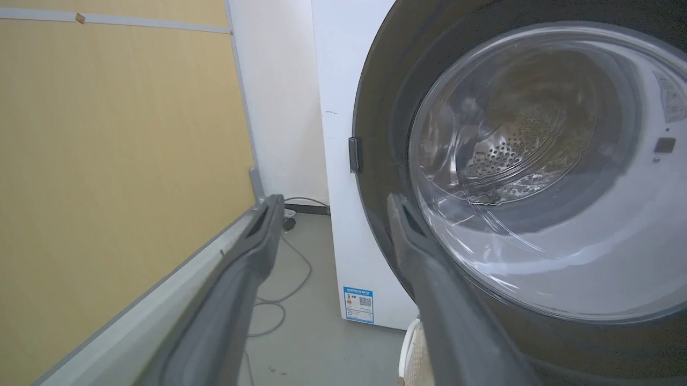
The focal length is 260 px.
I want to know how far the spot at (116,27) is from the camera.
59 cm

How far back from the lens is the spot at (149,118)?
69 cm

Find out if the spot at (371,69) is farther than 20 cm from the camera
yes

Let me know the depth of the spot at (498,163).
43 cm

